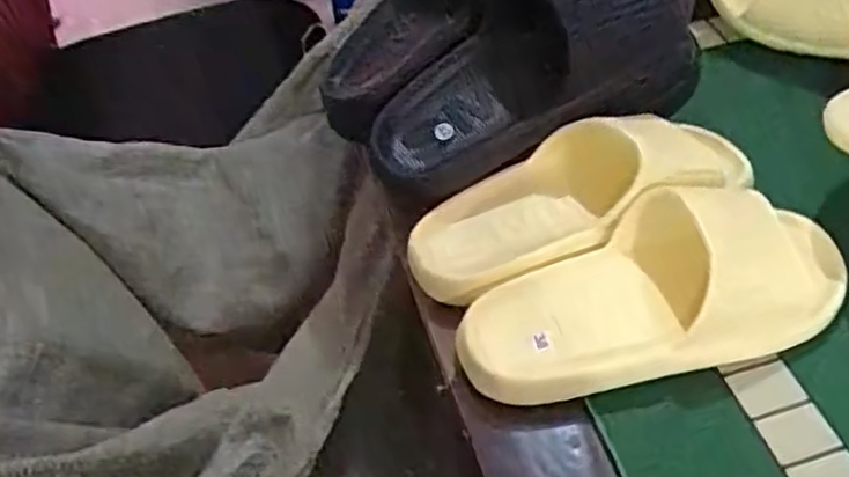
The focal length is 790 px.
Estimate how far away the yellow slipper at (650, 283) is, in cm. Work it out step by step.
Edges: (454, 342), (842, 256)
Actual span parallel to the image plane ≈ 23.9 cm
Span in the image = √((842 − 454)² + (342 − 256)²) = 397 px
Distance from the camera = focal length × actual span / span in the image = 790 × 23.9 / 397 = 47.6 cm
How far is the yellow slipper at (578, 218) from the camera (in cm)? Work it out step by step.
Edges: (410, 268), (723, 137)
Actual span parallel to the image plane ≈ 22.8 cm
Span in the image = √((723 − 410)² + (268 − 137)²) = 339 px
Distance from the camera = focal length × actual span / span in the image = 790 × 22.8 / 339 = 53.1 cm
